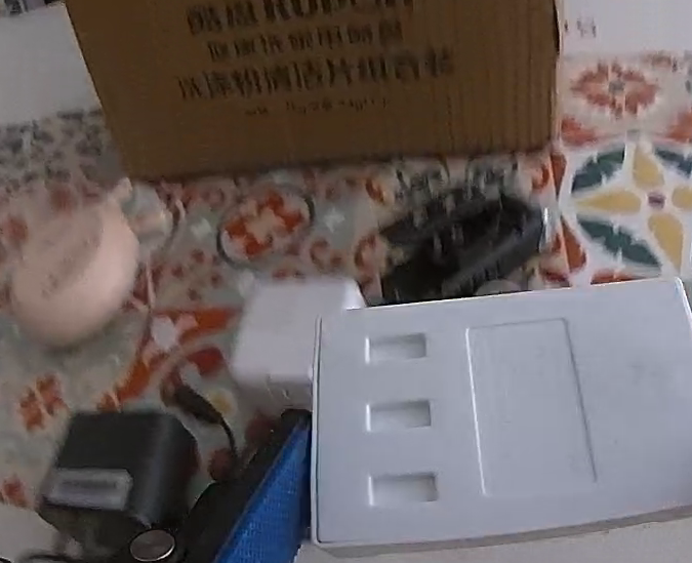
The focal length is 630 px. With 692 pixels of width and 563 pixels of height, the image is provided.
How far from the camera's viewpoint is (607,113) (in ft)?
1.012

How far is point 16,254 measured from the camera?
0.337 meters

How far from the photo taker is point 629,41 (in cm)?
35.9

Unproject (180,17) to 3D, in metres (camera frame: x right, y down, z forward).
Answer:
(-0.080, -0.115, 0.263)

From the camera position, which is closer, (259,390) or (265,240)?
(259,390)

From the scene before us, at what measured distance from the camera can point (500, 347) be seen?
0.374 ft

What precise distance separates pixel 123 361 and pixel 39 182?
0.626 ft

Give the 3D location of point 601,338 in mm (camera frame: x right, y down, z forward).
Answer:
(47, 11, 110)

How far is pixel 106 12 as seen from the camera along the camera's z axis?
26.5 centimetres

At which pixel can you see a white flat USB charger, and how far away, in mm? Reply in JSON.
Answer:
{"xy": [512, 416], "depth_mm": 106}

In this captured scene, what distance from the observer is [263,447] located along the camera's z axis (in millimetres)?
108

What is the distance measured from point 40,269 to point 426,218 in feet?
0.580

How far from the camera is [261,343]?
0.712 ft

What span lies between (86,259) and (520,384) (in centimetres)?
21.0

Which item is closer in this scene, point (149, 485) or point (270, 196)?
point (149, 485)

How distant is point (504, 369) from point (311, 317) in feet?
0.375

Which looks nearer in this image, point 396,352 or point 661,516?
point 661,516

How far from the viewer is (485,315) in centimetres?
11.9
